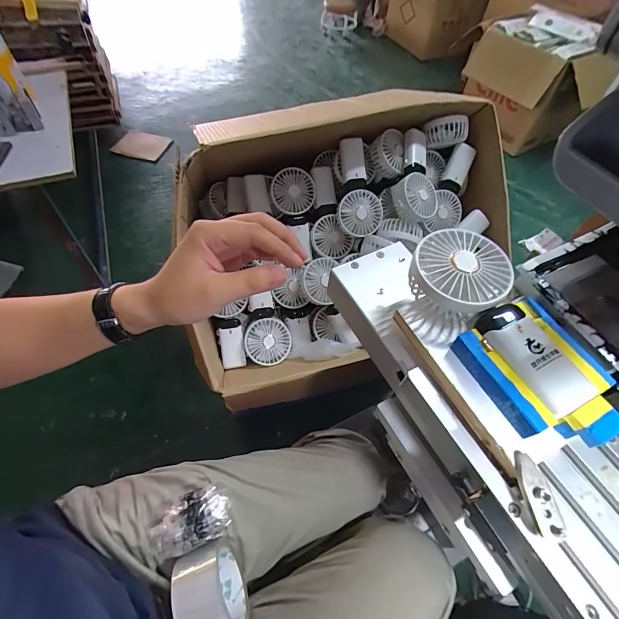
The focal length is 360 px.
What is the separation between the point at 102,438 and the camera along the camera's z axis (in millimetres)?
1086

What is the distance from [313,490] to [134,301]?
1.057 ft

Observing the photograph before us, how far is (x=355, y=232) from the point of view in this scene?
702 millimetres

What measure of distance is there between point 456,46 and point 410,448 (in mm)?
2658

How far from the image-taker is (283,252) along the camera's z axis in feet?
1.04

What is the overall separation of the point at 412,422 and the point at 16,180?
0.78m

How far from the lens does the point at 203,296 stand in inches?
12.30

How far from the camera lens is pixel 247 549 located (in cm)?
43.8

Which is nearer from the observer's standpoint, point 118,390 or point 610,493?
point 610,493

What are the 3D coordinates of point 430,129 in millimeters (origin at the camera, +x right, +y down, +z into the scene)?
(236, -353, 699)

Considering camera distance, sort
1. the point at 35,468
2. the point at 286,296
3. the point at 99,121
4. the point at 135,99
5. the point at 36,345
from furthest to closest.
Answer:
the point at 135,99 > the point at 99,121 > the point at 35,468 > the point at 286,296 > the point at 36,345

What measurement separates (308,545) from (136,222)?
4.861 feet

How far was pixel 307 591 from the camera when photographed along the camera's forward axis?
384mm

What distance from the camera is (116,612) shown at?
0.35 meters

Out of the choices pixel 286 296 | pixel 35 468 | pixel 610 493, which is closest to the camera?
pixel 610 493

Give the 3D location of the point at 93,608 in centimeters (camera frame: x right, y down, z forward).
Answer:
(-19.8, 27.4, 32.7)

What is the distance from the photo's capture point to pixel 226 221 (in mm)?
313

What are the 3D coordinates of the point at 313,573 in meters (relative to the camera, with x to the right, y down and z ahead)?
(0.005, 0.296, 0.401)

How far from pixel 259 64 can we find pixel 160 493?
228.0 cm

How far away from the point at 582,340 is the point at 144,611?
1.685 feet

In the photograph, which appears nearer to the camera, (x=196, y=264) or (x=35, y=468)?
(x=196, y=264)

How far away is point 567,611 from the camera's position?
252mm
